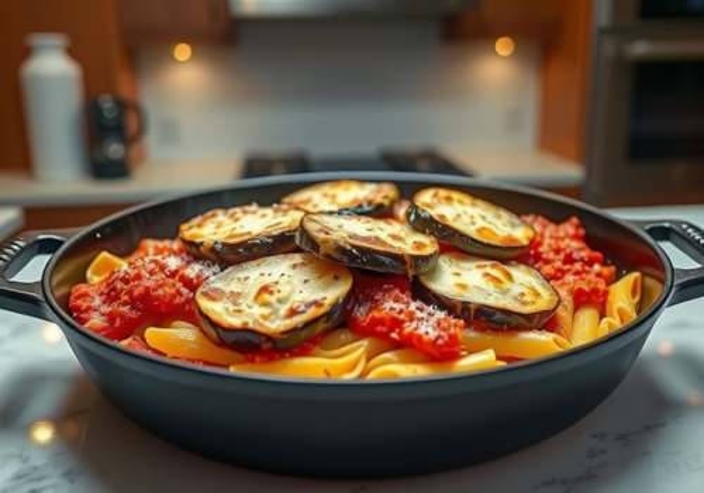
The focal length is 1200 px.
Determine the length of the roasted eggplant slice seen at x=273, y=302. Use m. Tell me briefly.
It's about 0.071 m long.
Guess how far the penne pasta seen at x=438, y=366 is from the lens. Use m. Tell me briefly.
Estimated at 0.554 m.
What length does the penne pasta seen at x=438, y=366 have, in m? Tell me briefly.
Approximately 0.063 m.
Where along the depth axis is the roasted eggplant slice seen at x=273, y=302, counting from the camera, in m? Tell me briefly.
That's 0.550 m.
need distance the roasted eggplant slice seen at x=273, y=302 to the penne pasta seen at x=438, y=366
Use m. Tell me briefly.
Around 0.082 m.
